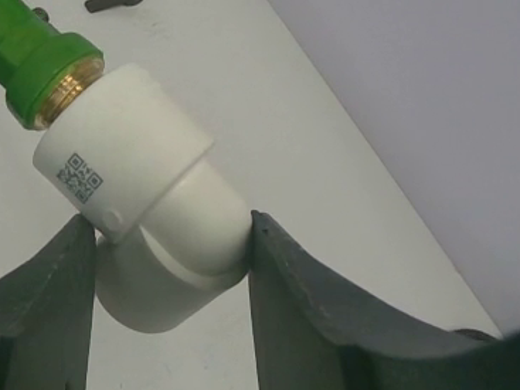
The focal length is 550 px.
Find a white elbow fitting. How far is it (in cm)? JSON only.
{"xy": [125, 153], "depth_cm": 12.5}
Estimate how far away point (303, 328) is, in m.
0.085
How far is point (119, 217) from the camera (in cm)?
12.8
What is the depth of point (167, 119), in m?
0.132
